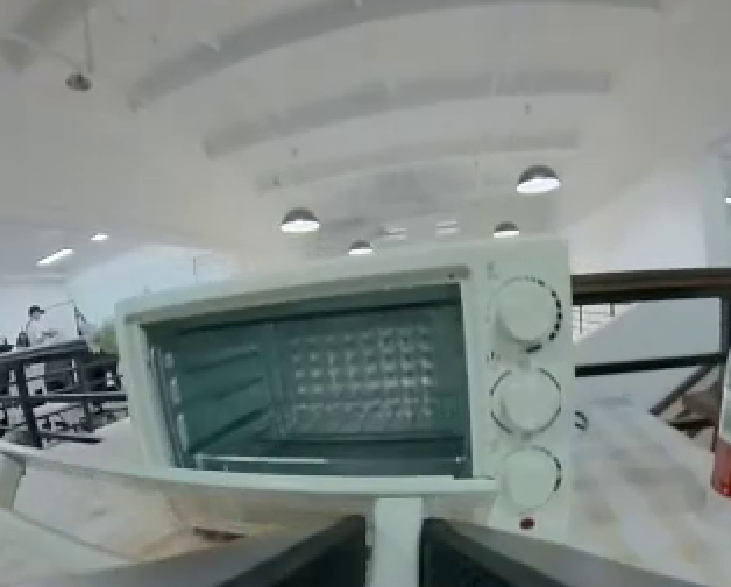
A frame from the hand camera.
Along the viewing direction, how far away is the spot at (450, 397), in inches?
The spot at (450, 397) sits about 18.4 inches away.
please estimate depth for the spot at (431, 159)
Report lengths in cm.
537.6 centimetres.
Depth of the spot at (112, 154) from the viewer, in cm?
I'd say 387.0 centimetres.
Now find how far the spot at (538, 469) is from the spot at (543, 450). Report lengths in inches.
They're about 0.6 inches apart.
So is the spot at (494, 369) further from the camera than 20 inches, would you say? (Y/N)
N
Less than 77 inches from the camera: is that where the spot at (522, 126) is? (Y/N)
N
